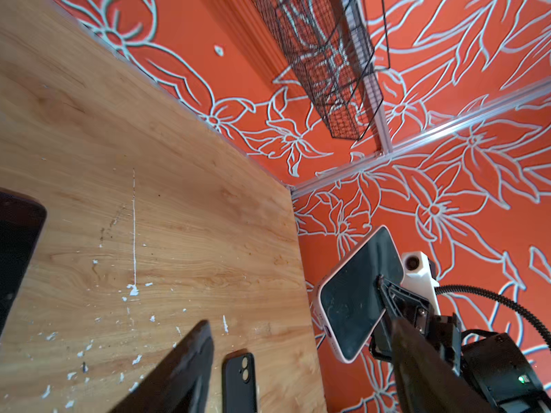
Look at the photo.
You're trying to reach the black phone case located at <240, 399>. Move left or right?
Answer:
Left, as far as I can tell.
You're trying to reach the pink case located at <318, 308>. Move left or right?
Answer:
Right, as far as I can tell.
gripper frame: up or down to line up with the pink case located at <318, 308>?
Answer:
For pointing at the pink case located at <318, 308>, the required vertical shift in the tool frame is down.
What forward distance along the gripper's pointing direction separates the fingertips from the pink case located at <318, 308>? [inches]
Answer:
3.2 inches more.
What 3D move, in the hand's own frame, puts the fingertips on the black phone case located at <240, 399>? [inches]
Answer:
Shift 3.7 inches left, 14.8 inches down and 5.9 inches forward.
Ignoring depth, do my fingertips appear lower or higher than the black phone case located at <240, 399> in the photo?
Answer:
In the photo, the fingertips appear higher than the black phone case located at <240, 399>.
